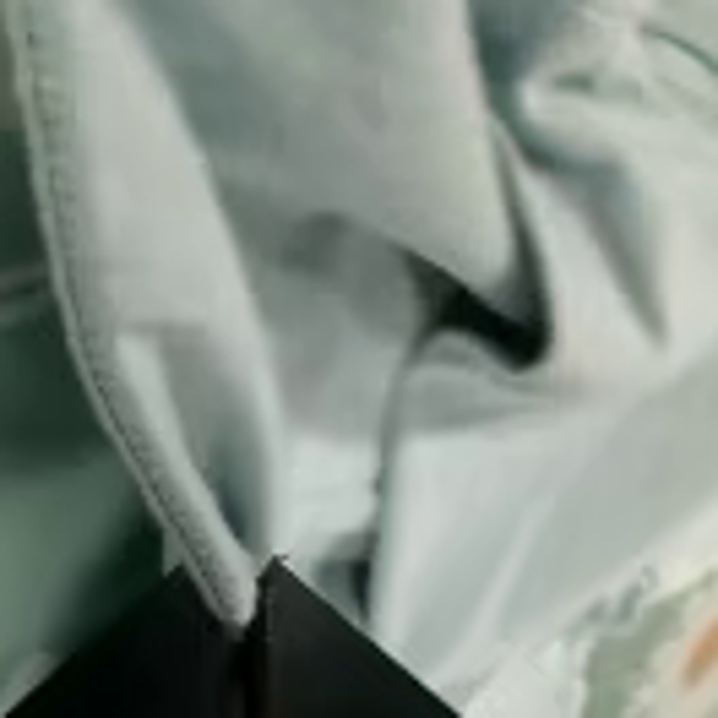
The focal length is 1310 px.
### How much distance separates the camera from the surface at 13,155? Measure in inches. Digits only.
5.7

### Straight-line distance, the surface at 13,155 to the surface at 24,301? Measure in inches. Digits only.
0.7

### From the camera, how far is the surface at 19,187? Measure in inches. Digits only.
5.8

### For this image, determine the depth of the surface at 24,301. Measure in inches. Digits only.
6.1

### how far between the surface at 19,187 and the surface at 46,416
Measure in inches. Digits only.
1.3

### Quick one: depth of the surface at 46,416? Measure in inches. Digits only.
6.5

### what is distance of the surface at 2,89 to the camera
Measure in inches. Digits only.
5.5

